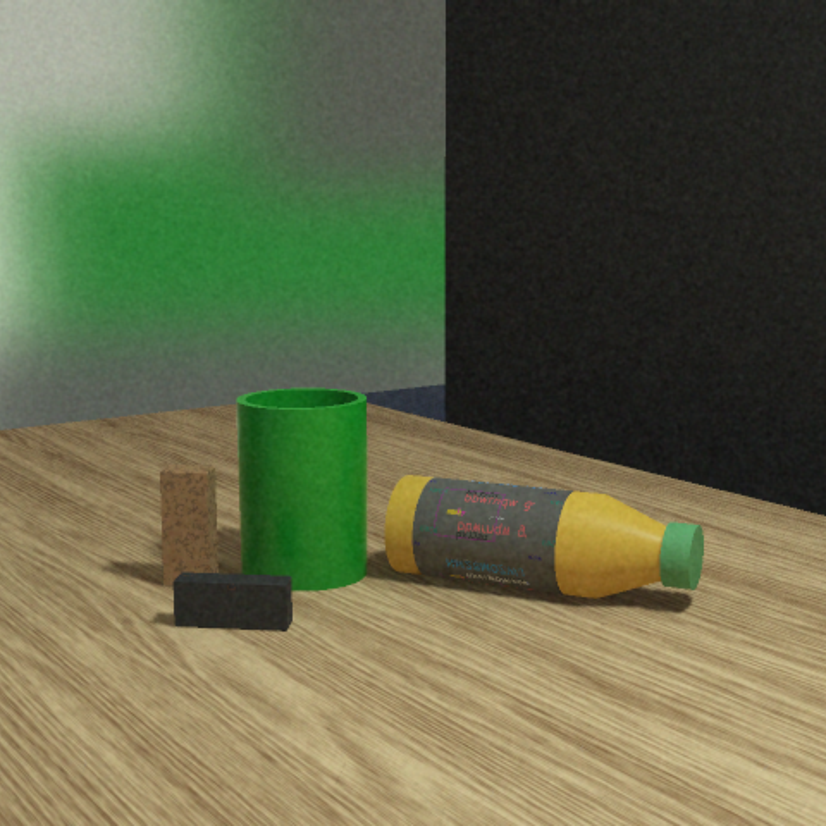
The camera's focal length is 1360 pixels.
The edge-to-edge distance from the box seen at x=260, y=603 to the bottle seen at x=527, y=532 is 0.07 meters.
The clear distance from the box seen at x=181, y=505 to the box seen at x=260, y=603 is 0.05 meters.
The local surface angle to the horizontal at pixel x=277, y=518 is 90°.
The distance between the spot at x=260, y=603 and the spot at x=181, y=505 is 0.08 meters.
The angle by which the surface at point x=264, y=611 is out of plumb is 0°.
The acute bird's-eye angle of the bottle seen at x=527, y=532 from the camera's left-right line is 24°.
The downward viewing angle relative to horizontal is 10°.
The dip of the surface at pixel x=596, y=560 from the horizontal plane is 89°.
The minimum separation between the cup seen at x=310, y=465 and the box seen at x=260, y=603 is 0.05 meters.
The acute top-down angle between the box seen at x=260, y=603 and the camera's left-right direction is 5°.
